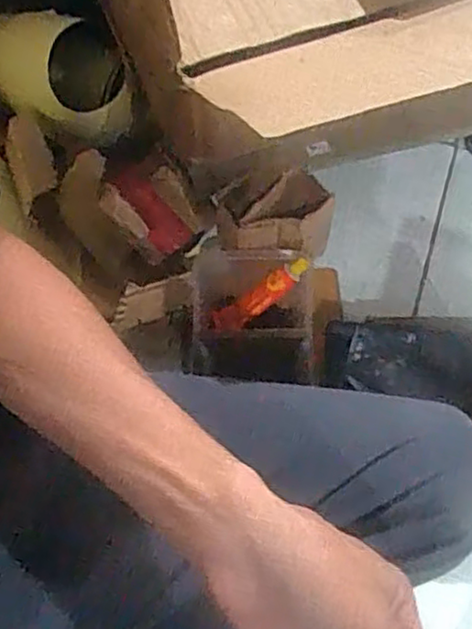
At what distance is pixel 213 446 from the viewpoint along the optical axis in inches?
13.81

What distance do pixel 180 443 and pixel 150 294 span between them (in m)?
0.313

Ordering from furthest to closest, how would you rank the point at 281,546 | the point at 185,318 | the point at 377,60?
the point at 185,318 → the point at 377,60 → the point at 281,546

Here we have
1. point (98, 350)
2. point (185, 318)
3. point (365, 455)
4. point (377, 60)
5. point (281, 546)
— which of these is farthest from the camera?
point (185, 318)

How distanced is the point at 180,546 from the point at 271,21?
0.479 m

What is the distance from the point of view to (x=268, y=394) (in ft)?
1.578

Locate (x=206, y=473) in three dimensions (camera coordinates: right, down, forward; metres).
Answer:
(-0.014, 0.078, 0.338)

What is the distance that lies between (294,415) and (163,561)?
126mm

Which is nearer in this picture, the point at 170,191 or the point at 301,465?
the point at 301,465

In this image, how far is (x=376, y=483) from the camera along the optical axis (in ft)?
1.398

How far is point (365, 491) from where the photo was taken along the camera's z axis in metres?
0.427

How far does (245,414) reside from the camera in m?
0.462

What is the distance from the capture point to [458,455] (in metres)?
0.432

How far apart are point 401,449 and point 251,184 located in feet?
1.130

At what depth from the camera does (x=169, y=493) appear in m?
0.342

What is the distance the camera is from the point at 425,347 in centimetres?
65.3

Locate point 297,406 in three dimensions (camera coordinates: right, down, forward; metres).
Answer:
(0.043, 0.064, 0.470)

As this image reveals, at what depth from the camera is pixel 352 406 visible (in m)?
0.466

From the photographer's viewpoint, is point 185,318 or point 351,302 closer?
point 185,318

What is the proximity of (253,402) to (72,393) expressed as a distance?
0.477ft

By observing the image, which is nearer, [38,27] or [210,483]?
[210,483]

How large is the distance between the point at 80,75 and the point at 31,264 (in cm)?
33.3

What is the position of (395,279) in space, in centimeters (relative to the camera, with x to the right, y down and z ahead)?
(17.7, -3.9, 74.6)
